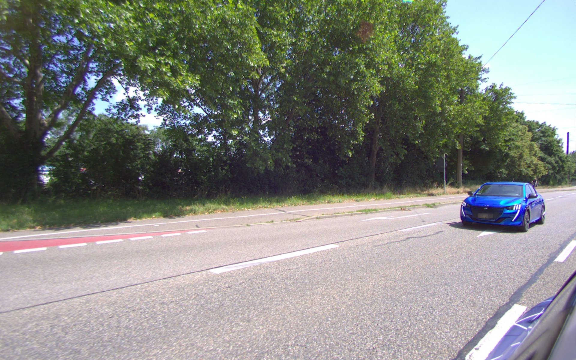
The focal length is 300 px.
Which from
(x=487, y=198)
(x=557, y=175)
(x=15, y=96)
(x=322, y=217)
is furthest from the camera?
(x=557, y=175)

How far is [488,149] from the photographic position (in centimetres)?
3570

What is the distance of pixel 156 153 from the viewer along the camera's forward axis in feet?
57.0

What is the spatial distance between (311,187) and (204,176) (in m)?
7.92

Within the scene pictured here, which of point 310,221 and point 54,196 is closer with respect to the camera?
point 310,221

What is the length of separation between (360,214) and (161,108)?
1809 cm

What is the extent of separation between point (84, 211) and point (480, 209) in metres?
12.9

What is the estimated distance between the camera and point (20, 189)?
13.1m

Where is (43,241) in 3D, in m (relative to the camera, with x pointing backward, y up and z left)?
(-6.99, -1.47, 5.65)

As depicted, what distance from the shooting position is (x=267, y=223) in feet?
33.1

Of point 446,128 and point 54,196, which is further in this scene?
point 446,128

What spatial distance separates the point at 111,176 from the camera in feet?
56.4

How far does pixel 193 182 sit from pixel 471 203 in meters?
13.9

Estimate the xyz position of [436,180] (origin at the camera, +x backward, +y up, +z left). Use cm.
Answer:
(-3191, -35, -1627)

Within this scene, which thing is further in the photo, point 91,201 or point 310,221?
point 91,201

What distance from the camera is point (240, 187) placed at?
19.4 metres

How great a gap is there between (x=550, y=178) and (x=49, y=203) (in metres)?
71.1

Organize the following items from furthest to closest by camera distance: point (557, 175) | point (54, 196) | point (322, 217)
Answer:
point (557, 175) > point (54, 196) > point (322, 217)

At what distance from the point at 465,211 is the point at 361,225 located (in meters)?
3.45

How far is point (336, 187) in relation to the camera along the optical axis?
22198mm

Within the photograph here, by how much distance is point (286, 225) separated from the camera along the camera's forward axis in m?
9.59

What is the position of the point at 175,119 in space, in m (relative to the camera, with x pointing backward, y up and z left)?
(-23.73, 4.37, 8.62)

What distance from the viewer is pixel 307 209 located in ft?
43.2
